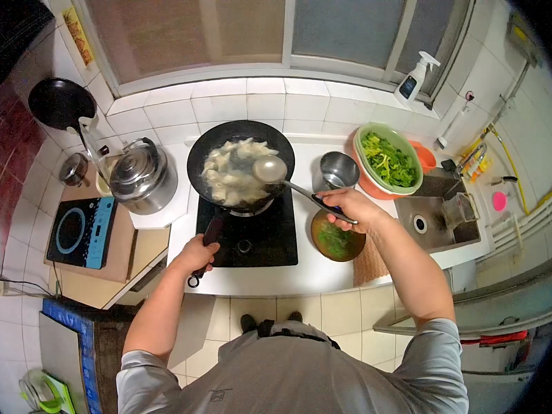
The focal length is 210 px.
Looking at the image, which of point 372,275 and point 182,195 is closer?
point 372,275

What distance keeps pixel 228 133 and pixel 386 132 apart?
0.639m

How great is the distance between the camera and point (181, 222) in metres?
0.675

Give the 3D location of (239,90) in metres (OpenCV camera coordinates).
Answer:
(-0.115, -0.395, 0.638)

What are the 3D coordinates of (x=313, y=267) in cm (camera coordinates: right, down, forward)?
(12.1, 19.2, 65.7)

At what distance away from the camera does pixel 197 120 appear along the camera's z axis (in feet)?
2.352

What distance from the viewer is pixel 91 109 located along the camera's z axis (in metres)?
0.526

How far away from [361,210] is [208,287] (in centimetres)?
49.1

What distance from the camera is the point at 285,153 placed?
0.629 meters

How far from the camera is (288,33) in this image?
1.749 feet

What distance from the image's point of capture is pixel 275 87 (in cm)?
65.2

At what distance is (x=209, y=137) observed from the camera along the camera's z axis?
633 mm

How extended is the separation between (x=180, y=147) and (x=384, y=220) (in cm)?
77.0

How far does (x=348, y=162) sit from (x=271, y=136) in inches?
10.40

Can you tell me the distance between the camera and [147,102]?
24.55 inches

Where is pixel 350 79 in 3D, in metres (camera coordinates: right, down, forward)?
(0.311, -0.503, 0.704)

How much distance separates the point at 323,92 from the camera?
0.666m

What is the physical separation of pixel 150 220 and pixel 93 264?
0.284m

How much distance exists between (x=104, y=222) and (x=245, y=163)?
22.86 inches
